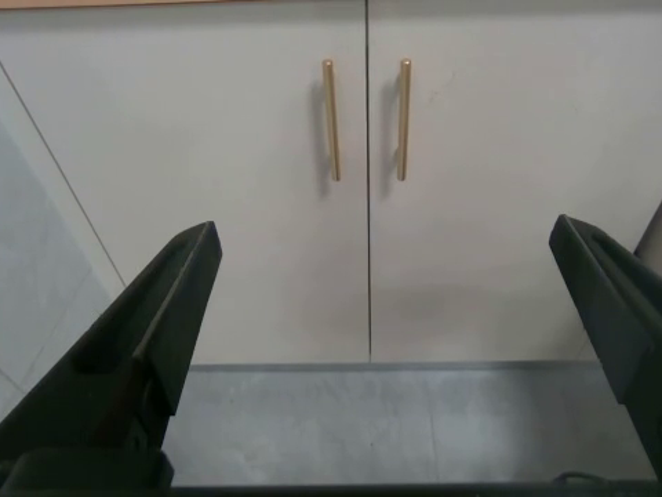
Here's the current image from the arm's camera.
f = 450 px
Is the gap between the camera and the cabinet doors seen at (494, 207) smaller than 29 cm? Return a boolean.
False
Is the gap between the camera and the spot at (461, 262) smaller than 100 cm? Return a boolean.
True
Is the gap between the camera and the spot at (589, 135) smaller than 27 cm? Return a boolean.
False
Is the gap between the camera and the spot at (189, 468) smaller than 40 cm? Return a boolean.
False
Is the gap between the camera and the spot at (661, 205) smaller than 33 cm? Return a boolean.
False
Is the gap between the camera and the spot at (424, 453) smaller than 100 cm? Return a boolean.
True
